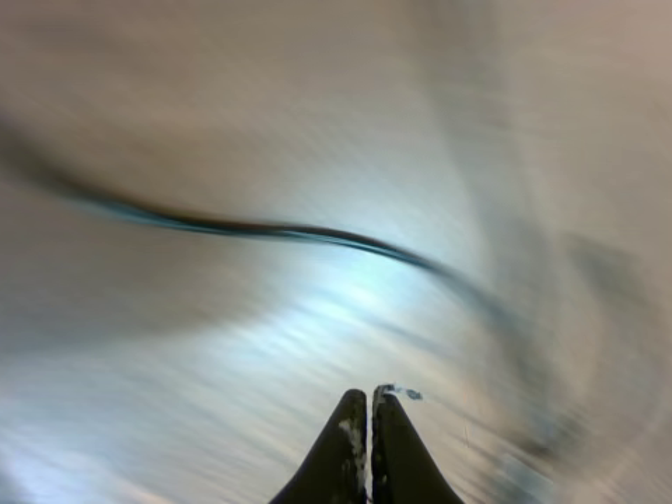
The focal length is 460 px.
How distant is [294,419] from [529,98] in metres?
0.19

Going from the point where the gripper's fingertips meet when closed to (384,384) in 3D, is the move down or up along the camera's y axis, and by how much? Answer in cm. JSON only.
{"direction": "down", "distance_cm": 3.0}

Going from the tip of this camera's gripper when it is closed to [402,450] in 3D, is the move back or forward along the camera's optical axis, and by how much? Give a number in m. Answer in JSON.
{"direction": "back", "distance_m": 0.028}

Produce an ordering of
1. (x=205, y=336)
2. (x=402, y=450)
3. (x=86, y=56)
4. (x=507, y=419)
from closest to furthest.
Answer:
(x=402, y=450) < (x=86, y=56) < (x=205, y=336) < (x=507, y=419)

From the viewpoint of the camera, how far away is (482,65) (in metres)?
0.20

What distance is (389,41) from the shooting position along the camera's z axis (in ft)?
0.63

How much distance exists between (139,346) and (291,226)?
0.252ft

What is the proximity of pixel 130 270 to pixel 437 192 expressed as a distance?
13.4cm

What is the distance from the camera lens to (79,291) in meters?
0.18

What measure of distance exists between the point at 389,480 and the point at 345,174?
151 mm

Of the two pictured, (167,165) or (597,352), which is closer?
(167,165)

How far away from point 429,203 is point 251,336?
0.325 feet

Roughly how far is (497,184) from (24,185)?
0.20 meters

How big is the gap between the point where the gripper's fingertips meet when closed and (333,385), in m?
0.12

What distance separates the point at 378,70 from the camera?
0.19 m

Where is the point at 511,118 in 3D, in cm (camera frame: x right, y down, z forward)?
(8.5, -6.5, 21.4)

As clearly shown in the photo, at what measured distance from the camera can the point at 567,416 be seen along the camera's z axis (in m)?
0.26

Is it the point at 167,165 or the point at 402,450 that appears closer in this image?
the point at 402,450

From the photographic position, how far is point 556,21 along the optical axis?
212 mm

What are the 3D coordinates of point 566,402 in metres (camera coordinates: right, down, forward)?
(0.134, 0.088, 0.253)

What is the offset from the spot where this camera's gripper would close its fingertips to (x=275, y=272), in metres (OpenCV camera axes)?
(-0.033, -0.025, 0.101)

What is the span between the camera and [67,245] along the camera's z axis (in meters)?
0.17

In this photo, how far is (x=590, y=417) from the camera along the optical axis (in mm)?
260

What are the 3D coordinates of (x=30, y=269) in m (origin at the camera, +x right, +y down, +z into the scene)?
(-0.110, 0.006, 0.173)

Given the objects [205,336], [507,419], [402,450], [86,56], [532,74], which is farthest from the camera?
[507,419]

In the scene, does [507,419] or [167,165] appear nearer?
[167,165]

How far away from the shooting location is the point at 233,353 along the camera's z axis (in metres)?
0.20
